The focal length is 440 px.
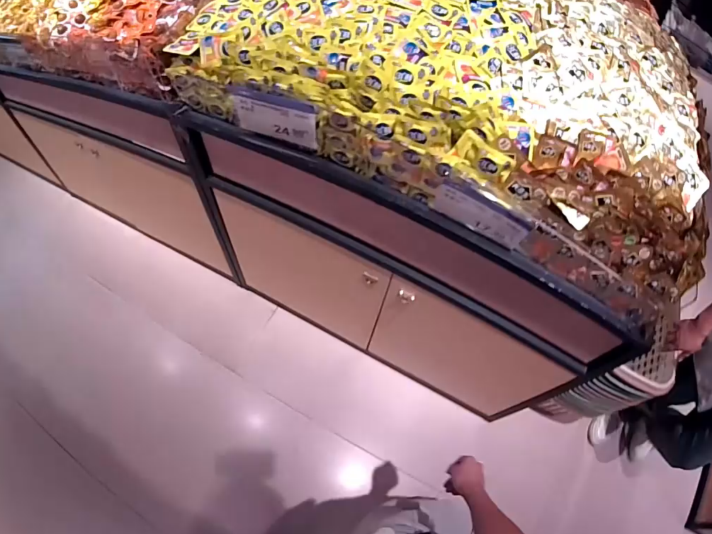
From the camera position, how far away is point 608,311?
65.7cm

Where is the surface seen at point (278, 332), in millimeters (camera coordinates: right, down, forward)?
(-263, 223, 1463)

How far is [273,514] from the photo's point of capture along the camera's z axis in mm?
1167

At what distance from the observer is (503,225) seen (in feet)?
2.091

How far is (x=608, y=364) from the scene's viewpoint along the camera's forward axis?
792 millimetres

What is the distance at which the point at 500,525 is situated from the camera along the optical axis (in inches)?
17.41

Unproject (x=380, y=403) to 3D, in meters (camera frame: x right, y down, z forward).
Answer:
(0.089, 0.438, 1.371)

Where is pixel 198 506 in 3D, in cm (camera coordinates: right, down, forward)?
(-46.6, 75.0, 114.2)

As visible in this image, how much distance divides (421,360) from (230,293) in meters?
0.693

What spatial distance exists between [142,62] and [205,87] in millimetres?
151

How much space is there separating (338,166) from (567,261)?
1.349 feet

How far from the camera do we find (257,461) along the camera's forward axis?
1.172 meters

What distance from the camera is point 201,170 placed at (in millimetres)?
922

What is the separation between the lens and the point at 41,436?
1159 millimetres

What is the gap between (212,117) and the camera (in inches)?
30.12
